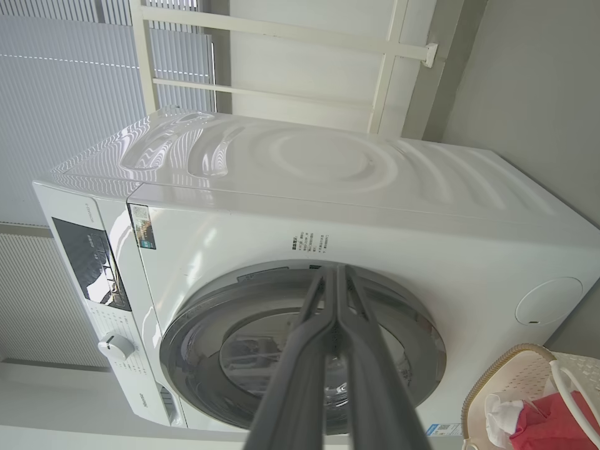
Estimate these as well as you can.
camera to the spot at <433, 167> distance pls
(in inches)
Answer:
24.0 in
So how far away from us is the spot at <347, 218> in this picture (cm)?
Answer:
41.8 cm
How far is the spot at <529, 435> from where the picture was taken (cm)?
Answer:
37.4 cm
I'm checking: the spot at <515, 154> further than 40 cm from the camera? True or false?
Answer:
true
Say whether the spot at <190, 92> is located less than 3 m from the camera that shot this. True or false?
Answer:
true
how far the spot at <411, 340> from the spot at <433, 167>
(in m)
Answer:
0.354 m
